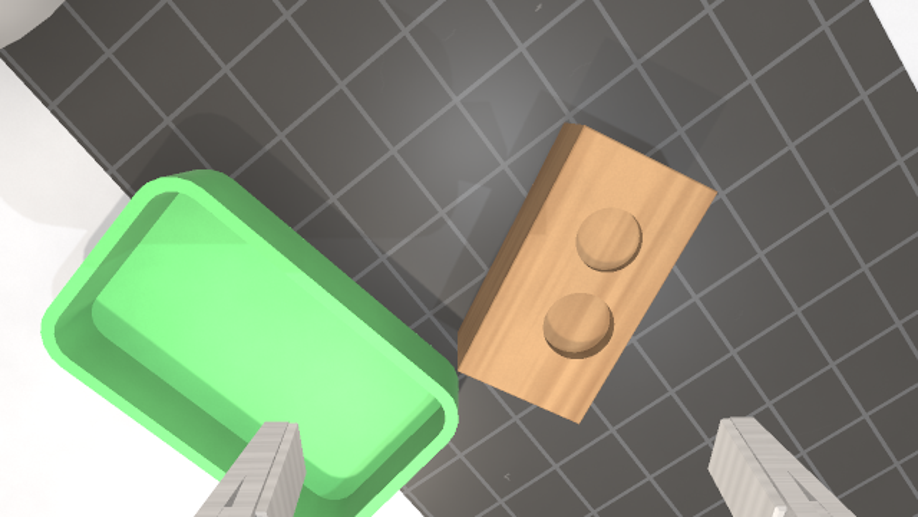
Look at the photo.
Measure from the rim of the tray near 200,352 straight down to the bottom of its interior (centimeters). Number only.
2.2

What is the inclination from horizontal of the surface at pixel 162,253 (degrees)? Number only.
0

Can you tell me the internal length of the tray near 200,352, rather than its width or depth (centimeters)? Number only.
14.0

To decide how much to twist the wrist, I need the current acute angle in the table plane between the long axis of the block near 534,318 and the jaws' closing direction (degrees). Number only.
64

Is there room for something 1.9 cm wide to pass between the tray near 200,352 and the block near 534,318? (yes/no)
no

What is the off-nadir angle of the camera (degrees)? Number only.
15

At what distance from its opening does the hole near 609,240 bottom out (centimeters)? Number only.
0.4

